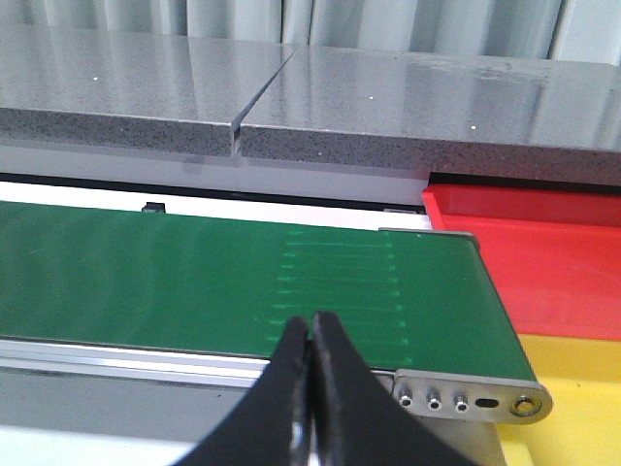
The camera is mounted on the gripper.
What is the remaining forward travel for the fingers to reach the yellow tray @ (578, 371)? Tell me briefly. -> 18.4 cm in the pointing direction.
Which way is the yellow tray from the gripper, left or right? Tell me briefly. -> It's right for the yellow tray.
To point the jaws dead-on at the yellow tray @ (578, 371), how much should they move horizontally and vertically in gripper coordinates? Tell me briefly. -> Go 18.6 cm to the right and 14.6 cm down.
